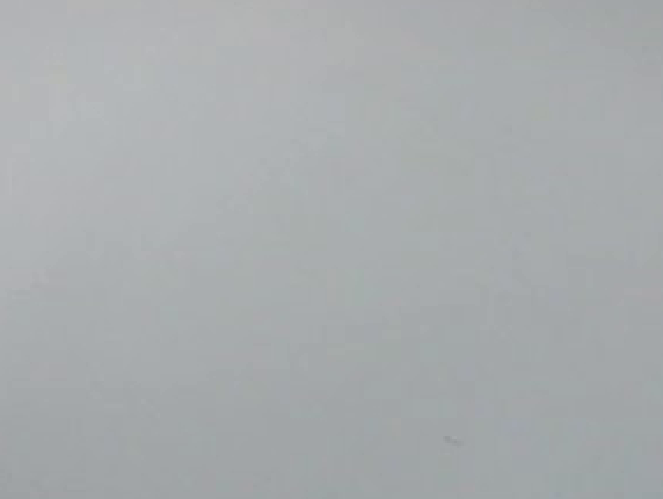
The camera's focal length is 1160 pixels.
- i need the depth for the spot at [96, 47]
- approximately 46.8 centimetres
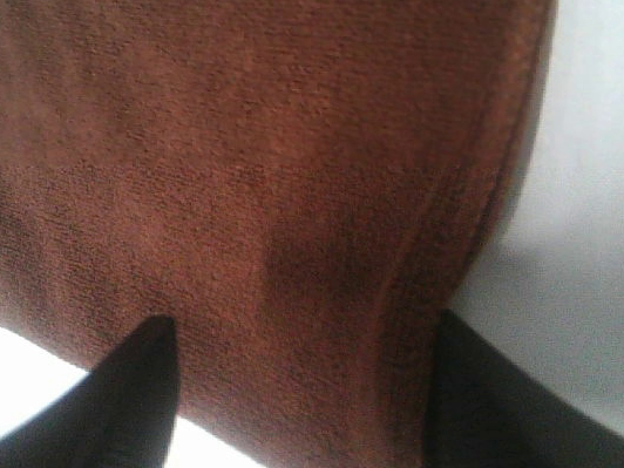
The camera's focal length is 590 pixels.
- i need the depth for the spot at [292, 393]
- approximately 14.8 centimetres
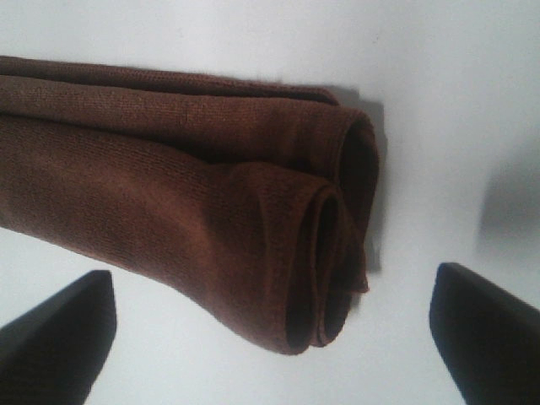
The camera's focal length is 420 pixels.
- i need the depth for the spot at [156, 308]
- approximately 23.0 centimetres
